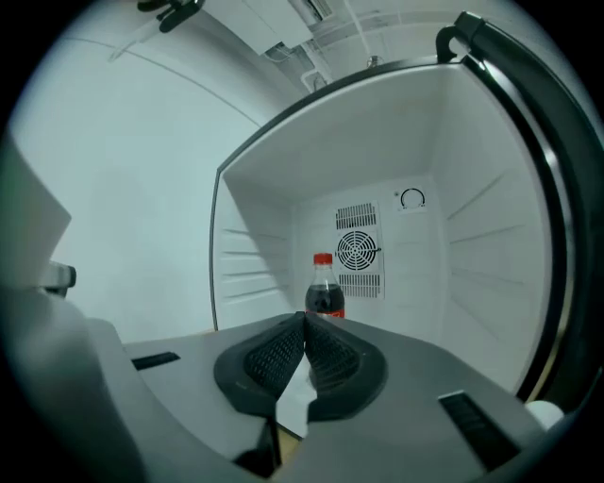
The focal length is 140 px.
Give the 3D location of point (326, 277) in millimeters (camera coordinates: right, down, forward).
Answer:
(32, 54, 204)

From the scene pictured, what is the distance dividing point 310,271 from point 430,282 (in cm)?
26.2

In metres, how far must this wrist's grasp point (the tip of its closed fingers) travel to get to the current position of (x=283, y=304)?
0.27

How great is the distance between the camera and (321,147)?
0.19 m

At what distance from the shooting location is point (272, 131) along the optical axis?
0.16 meters

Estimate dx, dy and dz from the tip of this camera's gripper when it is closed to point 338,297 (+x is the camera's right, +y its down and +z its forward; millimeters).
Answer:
(56, 29, 89)

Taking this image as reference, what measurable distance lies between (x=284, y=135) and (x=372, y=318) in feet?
1.19

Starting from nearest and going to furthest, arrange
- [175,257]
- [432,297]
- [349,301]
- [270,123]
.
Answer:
[270,123] < [432,297] < [349,301] < [175,257]

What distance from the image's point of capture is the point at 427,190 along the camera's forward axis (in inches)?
8.31

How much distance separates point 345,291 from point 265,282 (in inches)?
7.15

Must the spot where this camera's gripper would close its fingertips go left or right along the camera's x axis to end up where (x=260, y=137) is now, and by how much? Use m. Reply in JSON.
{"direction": "left", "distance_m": 0.055}

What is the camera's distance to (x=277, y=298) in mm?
334

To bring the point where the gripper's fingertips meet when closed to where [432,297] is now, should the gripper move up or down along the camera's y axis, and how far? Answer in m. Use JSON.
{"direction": "down", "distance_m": 0.052}

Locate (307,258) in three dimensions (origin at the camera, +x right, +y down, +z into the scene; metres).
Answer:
(0.008, 0.044, 0.363)

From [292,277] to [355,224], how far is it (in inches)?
8.37

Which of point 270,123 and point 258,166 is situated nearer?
point 270,123

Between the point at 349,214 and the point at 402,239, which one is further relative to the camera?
the point at 349,214

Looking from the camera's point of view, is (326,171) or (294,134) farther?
(326,171)

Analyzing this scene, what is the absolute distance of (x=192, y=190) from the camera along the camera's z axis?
578 mm

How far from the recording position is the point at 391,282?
248 mm

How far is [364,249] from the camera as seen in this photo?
0.28 meters

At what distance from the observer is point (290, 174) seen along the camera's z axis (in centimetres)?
25.5

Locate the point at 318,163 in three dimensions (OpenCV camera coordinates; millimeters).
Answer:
(24, -132, 224)

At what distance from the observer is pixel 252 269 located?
0.934 feet

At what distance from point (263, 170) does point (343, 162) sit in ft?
0.47

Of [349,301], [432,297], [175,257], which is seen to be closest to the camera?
[432,297]

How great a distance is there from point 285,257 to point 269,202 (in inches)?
5.66
